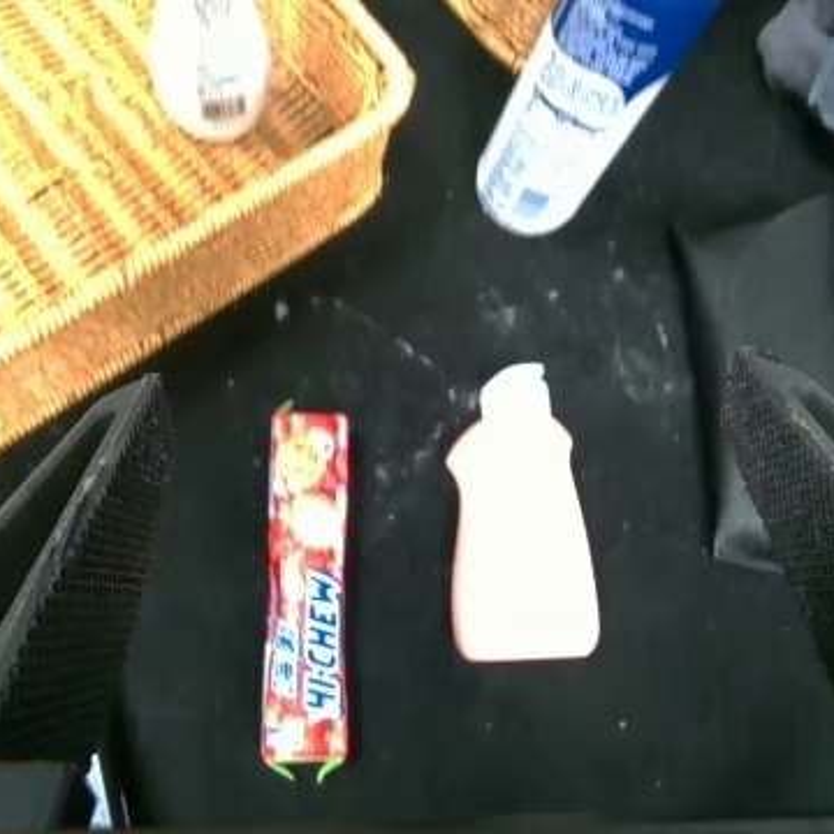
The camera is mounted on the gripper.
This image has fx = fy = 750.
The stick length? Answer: Approximately 12.8 cm
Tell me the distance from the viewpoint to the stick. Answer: Approximately 27.3 cm
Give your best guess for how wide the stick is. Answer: Approximately 2.7 cm
